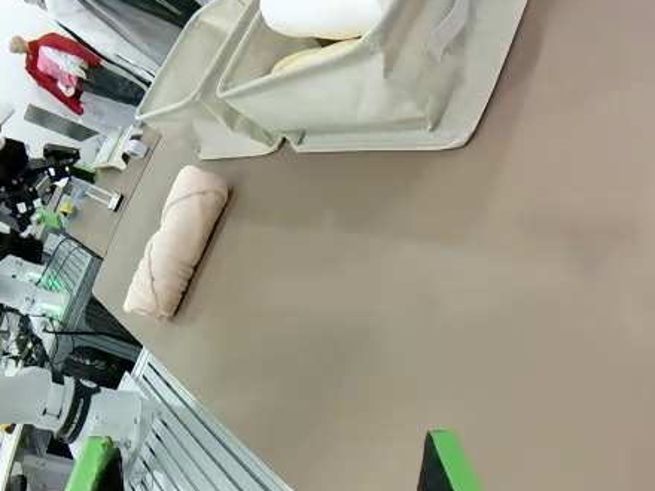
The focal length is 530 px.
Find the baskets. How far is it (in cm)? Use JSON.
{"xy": [363, 82], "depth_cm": 37.4}
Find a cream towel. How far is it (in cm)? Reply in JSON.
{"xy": [177, 238], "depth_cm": 69.4}
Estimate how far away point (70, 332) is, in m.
2.044
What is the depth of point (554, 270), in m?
0.308
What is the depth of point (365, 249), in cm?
46.3
